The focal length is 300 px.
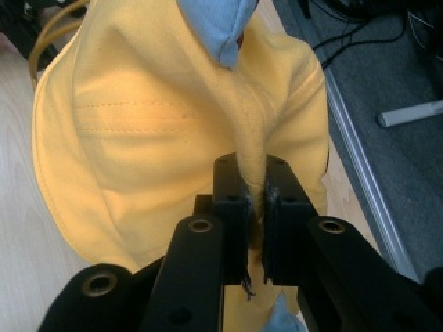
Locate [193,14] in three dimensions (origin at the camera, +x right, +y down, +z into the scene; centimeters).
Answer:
(-0.8, -4.2, 8.3)

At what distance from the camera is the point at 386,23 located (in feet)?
5.278

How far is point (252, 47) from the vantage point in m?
0.114

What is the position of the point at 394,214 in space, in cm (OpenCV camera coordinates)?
(74.9, 21.4, 131.0)

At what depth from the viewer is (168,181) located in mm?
138

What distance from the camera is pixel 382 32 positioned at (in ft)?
5.193

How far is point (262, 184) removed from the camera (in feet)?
0.309

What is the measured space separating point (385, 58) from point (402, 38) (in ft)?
0.692

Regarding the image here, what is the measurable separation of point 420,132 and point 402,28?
1.983 feet

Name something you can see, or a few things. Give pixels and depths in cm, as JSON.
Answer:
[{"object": "fabric", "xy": [133, 130], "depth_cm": 12.9}]

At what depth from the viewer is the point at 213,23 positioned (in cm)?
8.1

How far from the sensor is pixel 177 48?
3.60 inches

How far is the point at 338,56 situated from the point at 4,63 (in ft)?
4.606

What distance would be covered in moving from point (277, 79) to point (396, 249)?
142.0cm

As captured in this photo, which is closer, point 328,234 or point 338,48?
point 328,234

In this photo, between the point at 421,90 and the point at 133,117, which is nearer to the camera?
the point at 133,117

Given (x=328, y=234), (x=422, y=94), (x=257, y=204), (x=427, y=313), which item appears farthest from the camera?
(x=422, y=94)

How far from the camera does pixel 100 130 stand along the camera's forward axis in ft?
0.449
